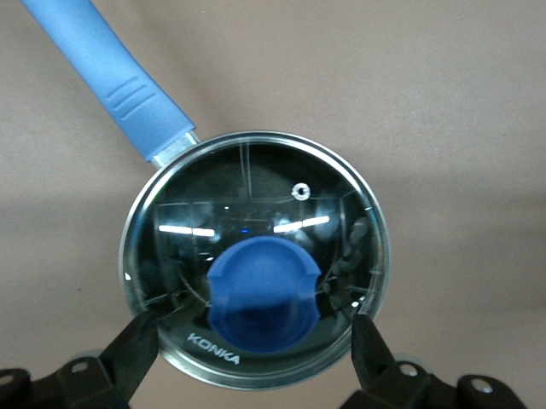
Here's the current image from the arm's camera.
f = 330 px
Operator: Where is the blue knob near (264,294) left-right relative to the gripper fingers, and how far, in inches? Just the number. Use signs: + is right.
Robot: 0.2
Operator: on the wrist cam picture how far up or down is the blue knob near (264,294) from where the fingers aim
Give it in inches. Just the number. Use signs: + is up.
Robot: 0.7
